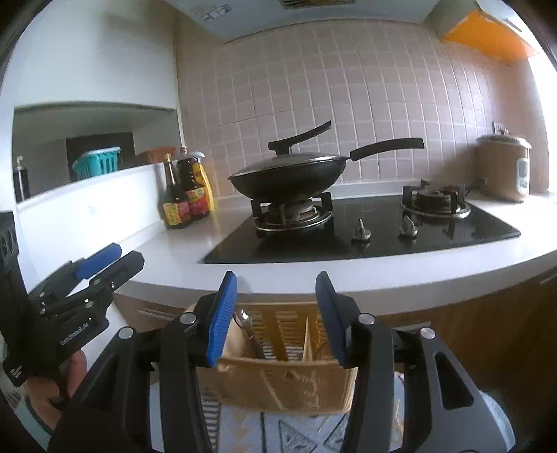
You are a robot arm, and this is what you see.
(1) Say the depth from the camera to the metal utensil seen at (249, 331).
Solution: 22.5 cm
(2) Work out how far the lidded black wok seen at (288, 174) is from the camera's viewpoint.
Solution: 42.1 cm
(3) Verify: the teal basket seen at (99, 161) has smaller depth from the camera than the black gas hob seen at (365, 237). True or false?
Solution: False
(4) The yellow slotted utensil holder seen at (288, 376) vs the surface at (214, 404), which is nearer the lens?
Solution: The yellow slotted utensil holder seen at (288, 376)
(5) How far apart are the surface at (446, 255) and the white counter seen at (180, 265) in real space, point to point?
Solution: 51.1 cm
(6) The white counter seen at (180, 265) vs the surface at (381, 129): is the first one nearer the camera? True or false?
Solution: True
